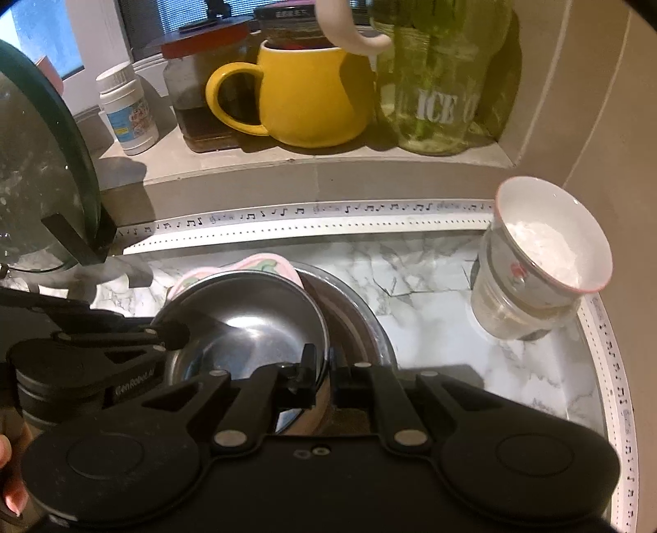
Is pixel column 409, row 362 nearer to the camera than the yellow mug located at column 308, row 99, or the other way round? The yellow mug located at column 308, row 99
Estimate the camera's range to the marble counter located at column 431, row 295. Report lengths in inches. 11.7 in
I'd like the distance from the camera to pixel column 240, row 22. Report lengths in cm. 15.3 cm
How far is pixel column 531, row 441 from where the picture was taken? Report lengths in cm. 4.7 cm
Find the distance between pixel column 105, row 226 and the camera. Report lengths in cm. 24.1 cm
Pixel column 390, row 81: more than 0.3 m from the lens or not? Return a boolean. False
